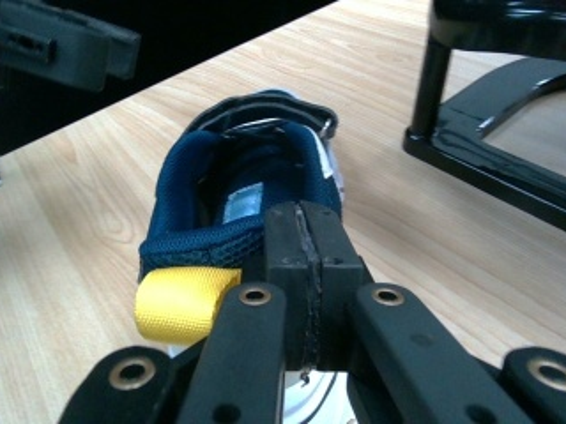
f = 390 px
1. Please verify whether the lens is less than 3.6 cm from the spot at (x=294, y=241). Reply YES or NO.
NO.
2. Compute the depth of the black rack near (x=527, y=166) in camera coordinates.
23.9 cm, roughly.
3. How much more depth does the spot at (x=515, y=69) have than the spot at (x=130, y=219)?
Approximately 6.0 cm.
